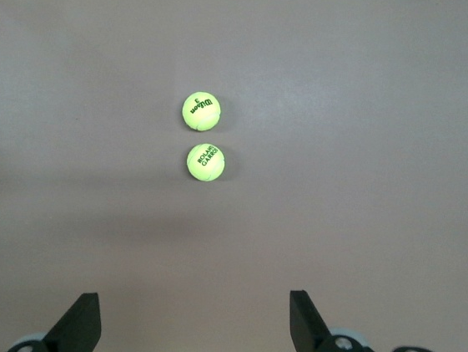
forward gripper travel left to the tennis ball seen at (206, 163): 41 cm
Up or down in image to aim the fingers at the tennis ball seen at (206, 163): Up
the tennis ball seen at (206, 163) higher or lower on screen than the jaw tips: Higher
